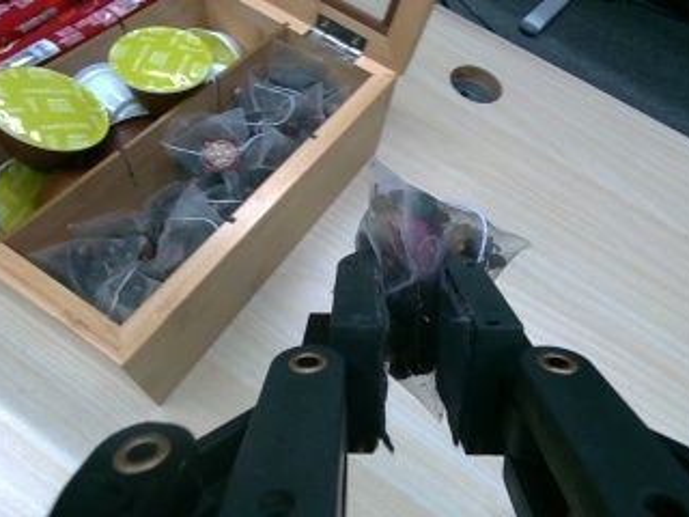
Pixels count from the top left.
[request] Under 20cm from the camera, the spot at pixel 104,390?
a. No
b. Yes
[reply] a
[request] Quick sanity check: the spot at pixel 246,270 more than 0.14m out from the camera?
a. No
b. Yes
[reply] b
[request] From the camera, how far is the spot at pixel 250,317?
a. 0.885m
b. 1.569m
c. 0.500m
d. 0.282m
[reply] d
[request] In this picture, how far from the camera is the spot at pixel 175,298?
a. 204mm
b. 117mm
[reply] a
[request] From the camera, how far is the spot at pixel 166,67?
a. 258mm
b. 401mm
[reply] a
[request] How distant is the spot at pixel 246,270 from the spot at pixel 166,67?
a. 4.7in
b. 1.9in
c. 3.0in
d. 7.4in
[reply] a
